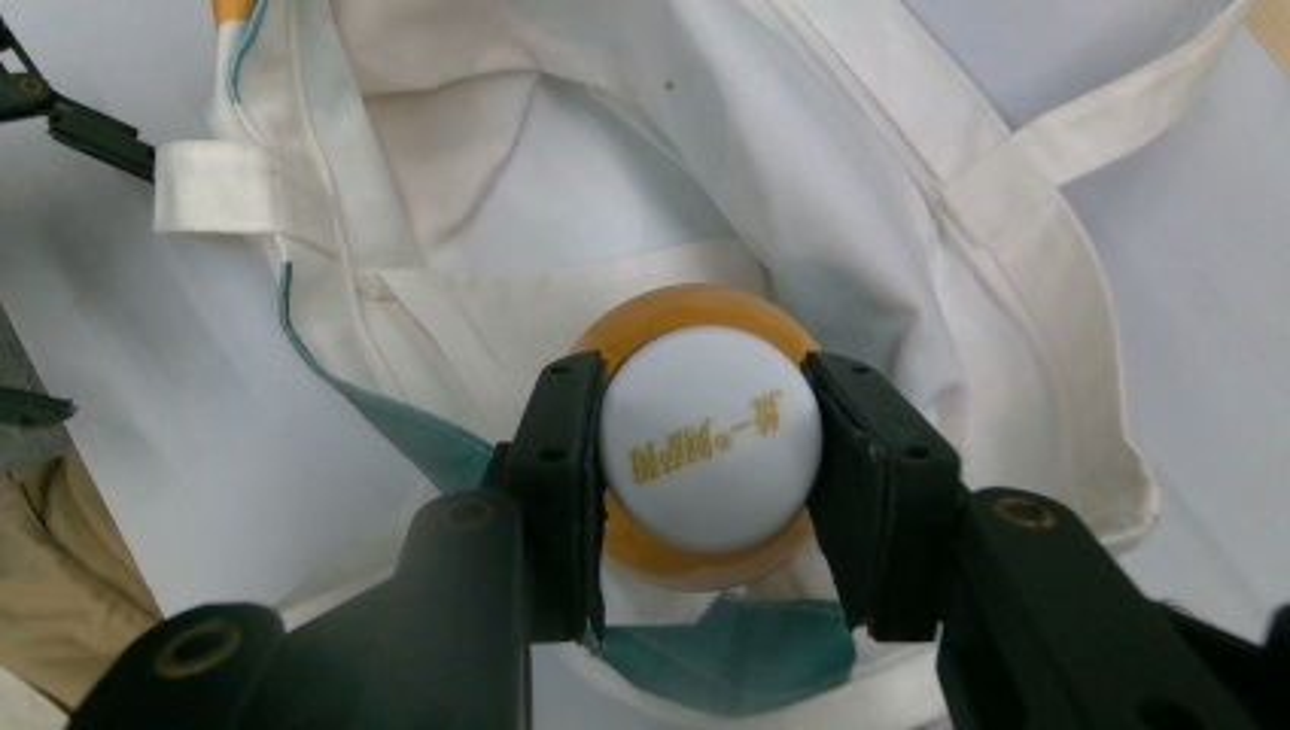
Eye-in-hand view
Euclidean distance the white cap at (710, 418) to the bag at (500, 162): 20.5 centimeters
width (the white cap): 3.0 centimeters
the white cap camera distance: 8.8 centimeters
